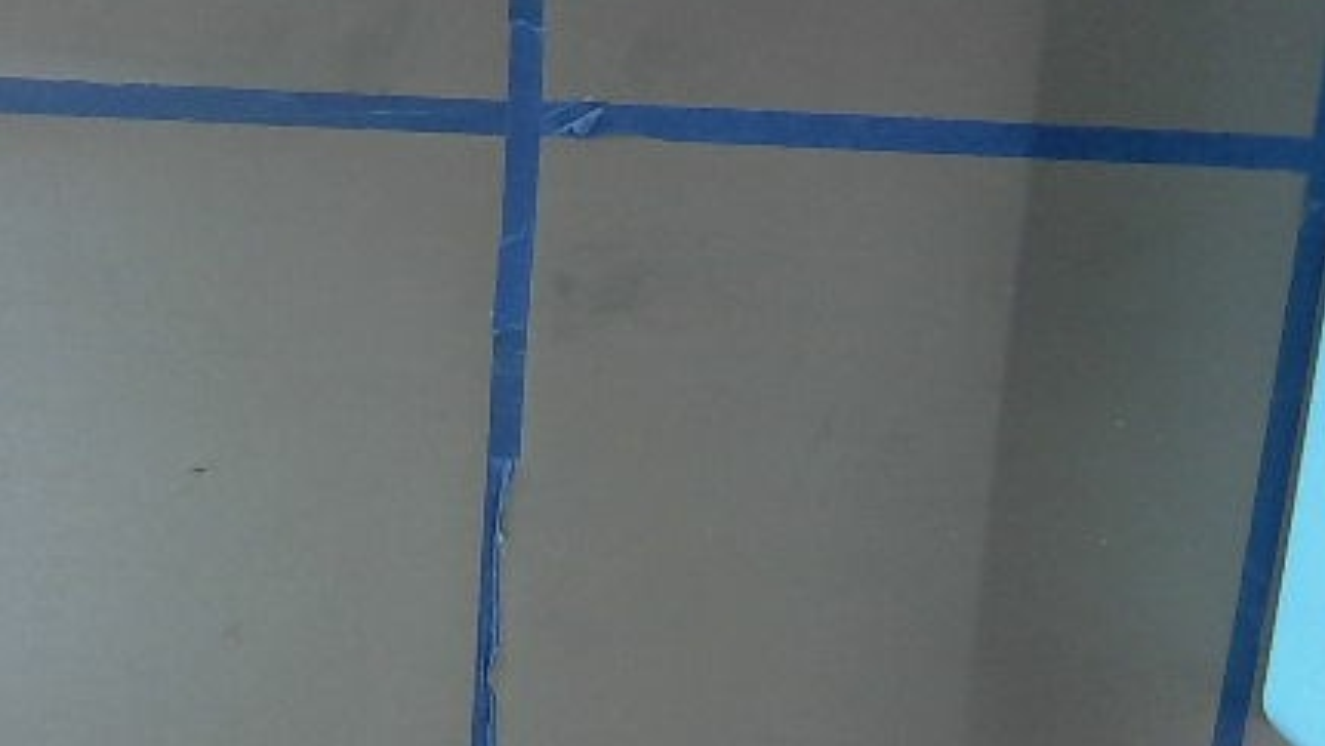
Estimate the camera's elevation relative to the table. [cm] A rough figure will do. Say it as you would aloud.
forty-three centimetres
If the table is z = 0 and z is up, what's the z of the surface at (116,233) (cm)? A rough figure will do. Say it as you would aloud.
zero centimetres
